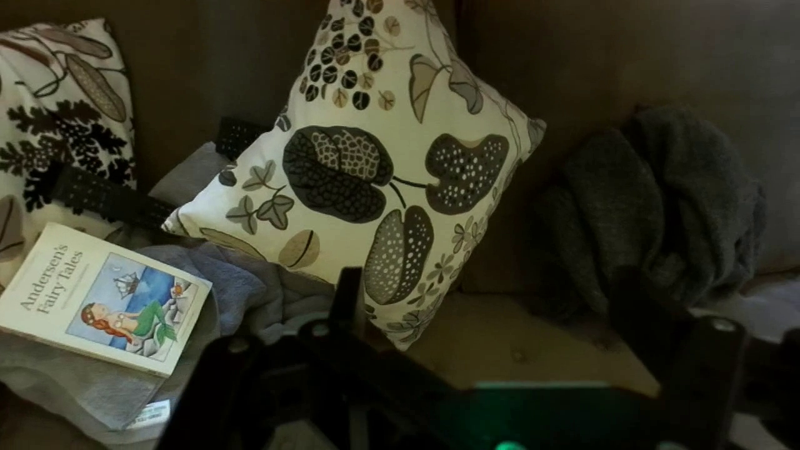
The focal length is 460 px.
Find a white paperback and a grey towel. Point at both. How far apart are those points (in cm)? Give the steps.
White paperback: at (95, 300), depth: about 54.7 cm
Grey towel: at (651, 207), depth: about 73.8 cm
Offset in the image plane: about 77.4 cm
Depth offset = 73.8 - 54.7 = 19.1 cm
Straight-line distance = sqrt(offset in the image plane^2 + depth offset^2) = sqrt(77.4^2 + 19.1^2) = 79.7 cm
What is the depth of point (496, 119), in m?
0.630
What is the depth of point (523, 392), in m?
0.098
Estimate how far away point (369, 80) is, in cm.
51.9
